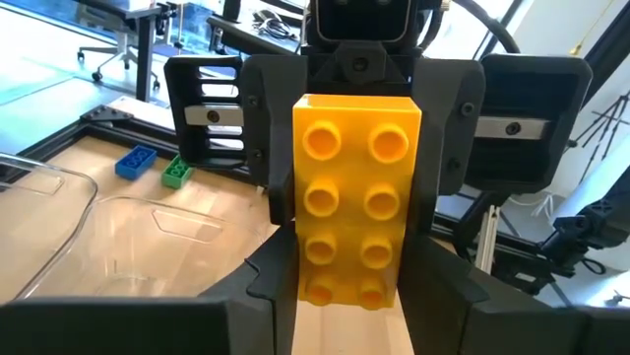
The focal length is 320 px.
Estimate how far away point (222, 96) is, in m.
0.172
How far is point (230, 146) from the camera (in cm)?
19.2
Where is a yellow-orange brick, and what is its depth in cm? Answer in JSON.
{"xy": [349, 271], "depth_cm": 9.6}
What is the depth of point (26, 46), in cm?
253.9
